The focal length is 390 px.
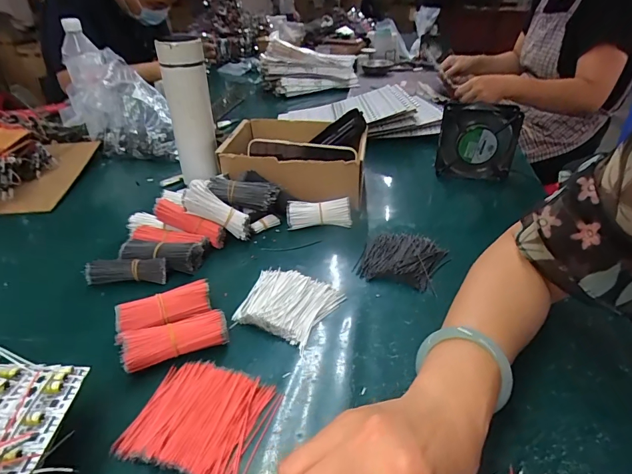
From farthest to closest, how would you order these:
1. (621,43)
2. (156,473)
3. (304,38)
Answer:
(304,38) > (621,43) > (156,473)

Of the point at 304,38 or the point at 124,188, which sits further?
the point at 304,38

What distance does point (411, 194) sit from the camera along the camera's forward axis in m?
0.68

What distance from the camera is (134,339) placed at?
345 millimetres

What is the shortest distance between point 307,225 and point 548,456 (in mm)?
369

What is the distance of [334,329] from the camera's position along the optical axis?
1.280 feet

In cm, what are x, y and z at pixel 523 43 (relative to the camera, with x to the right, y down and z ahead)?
(63.0, -58.8, 118.7)

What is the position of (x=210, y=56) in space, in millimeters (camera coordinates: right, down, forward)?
(-438, -748, 1618)

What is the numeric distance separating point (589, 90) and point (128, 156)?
1114 millimetres

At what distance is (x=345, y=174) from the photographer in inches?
21.95

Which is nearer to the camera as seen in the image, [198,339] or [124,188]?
[198,339]

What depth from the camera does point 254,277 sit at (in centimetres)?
46.3

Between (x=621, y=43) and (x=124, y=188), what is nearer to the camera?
(x=124, y=188)

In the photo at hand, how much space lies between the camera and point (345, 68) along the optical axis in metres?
1.28

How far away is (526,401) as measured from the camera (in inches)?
12.73

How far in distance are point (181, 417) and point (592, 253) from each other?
0.35 m

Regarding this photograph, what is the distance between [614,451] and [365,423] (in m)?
0.21

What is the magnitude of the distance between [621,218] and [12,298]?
58.9cm

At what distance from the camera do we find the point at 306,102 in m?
1.22

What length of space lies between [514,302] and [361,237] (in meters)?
0.23

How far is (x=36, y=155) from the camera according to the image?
0.69m

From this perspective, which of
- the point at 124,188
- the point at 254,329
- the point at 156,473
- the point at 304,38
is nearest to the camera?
the point at 156,473

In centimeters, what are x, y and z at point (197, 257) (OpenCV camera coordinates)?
(-14.6, 2.6, 48.3)
